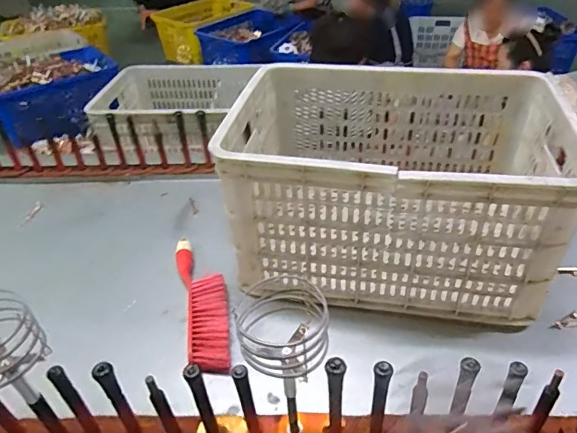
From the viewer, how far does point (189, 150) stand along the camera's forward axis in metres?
1.058

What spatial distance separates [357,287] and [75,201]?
2.152 feet

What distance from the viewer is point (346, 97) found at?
86.3 cm

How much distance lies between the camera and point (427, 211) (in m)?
0.609

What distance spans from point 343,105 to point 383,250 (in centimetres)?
33.2

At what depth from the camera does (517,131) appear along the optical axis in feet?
2.710

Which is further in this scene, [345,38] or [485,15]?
[485,15]

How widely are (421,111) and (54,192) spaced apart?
81.4cm

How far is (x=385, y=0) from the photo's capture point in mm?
2446

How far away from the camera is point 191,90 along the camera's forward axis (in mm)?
1479

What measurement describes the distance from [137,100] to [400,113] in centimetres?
87.6

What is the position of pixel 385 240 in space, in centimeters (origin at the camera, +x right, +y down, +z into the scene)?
(14.4, 3.5, 66.4)

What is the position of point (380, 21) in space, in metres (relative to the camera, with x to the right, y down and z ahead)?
(0.446, -0.945, 2.180)

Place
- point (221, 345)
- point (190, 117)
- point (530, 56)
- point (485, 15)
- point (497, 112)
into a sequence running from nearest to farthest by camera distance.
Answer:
point (221, 345) < point (497, 112) < point (190, 117) < point (530, 56) < point (485, 15)

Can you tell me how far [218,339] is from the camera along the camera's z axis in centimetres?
68.1

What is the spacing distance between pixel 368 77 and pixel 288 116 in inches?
6.95

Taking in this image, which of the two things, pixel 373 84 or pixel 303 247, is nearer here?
pixel 303 247

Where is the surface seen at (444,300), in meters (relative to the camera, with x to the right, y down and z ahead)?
(0.248, 0.132, 0.707)

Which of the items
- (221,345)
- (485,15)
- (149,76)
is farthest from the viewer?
(485,15)

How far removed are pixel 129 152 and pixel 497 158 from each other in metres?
0.887

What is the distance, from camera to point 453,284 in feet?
2.251

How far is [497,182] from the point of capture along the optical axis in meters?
0.550

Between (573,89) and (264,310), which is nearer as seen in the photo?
(264,310)
